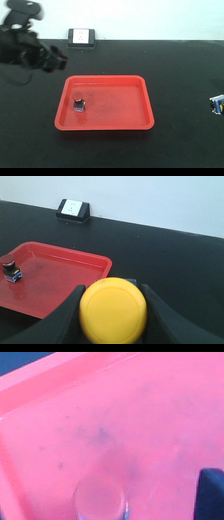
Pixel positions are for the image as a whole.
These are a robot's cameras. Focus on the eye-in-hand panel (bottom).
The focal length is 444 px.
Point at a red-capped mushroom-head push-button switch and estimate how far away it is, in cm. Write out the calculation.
Location: (100, 507)
Opposite edges: (76, 511), (127, 502)
Size in pixels = sqrt((127 - 76)**2 + (511 - 502)**2) = 52 px
Real size ~ 3.8 cm
Distance = focal length * real size / size in pixels = 444 * 3.8 / 52 = 32.4 cm
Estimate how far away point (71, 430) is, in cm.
43.1
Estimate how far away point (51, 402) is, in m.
0.45
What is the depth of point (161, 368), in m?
0.46
